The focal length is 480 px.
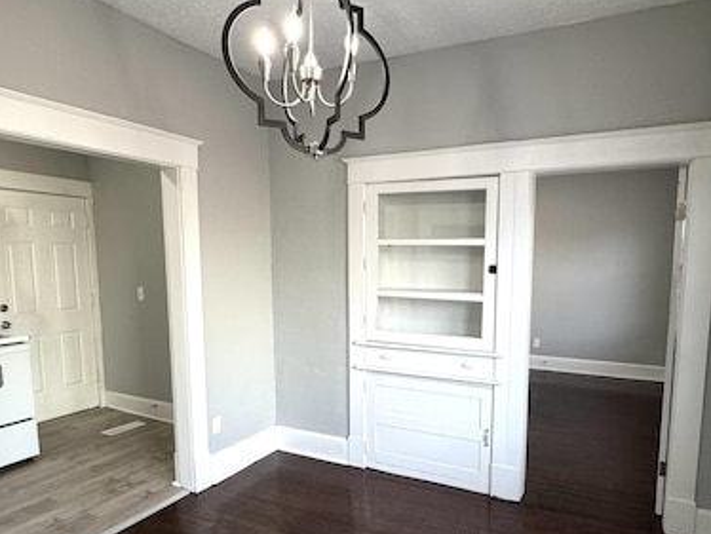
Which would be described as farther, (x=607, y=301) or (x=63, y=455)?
(x=607, y=301)

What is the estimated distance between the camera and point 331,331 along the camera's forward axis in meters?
3.60

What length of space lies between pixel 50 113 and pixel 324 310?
77.5 inches

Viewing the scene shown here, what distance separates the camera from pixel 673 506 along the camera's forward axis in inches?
96.3

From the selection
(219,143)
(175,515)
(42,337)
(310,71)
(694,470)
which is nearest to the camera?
(310,71)

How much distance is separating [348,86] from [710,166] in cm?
204

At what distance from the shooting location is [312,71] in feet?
4.83

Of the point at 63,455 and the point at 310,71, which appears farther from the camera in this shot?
the point at 63,455

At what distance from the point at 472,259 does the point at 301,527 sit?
6.53 ft

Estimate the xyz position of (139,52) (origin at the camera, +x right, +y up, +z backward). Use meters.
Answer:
(-1.20, 1.19, -2.96)

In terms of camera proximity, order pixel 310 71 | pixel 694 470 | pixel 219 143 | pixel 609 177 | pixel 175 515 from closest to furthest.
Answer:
1. pixel 310 71
2. pixel 694 470
3. pixel 175 515
4. pixel 219 143
5. pixel 609 177

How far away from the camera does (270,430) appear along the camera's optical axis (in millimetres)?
3806

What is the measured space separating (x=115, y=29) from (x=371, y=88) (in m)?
1.52

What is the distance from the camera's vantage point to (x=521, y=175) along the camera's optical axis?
2.89 metres

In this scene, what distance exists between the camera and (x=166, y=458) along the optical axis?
3.68 m

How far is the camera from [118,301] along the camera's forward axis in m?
4.96

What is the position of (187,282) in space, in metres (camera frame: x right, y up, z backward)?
(-1.05, -0.12, -3.16)

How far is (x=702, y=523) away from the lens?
7.80 ft

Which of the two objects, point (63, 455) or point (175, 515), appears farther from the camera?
point (63, 455)

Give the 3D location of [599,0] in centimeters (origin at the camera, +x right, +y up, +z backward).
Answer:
(127, 135, -253)

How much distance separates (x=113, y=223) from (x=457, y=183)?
11.5ft

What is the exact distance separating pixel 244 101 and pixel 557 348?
197 inches

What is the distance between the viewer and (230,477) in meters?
3.37
